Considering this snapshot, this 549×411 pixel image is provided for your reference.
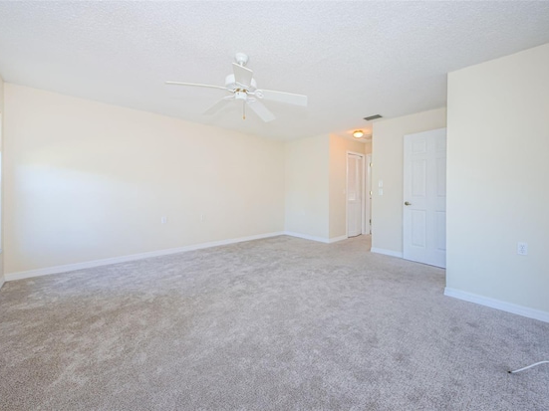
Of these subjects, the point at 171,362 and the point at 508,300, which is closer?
the point at 171,362

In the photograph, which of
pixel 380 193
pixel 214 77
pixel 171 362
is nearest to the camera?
pixel 171 362

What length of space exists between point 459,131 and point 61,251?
5255mm

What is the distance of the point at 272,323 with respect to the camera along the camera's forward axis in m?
2.14

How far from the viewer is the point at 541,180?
6.82 feet

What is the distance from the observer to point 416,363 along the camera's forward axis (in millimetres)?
1588

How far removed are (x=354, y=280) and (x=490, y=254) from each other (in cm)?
146

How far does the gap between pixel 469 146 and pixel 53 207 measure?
17.1 ft

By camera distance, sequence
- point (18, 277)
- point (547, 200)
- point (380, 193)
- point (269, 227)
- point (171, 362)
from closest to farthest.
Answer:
point (171, 362), point (547, 200), point (18, 277), point (380, 193), point (269, 227)

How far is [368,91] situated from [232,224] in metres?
3.71

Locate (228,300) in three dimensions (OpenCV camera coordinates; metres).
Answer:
(-0.47, 1.00, 2.64)

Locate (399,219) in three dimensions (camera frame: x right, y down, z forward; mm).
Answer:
(2187, 244, 4176)

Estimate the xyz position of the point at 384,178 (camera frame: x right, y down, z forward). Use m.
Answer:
(2.00, -0.49, 4.34)

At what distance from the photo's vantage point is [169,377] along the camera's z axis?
5.11 ft

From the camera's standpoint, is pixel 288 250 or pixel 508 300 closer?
pixel 508 300

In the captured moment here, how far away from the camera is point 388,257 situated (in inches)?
163

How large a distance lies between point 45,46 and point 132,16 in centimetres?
113

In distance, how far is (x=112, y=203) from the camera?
4.01 meters

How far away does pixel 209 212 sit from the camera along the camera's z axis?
5122 millimetres

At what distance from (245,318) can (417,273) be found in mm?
2500

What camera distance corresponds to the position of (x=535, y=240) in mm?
2119

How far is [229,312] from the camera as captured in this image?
2.35 metres

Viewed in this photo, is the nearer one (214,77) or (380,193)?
(214,77)
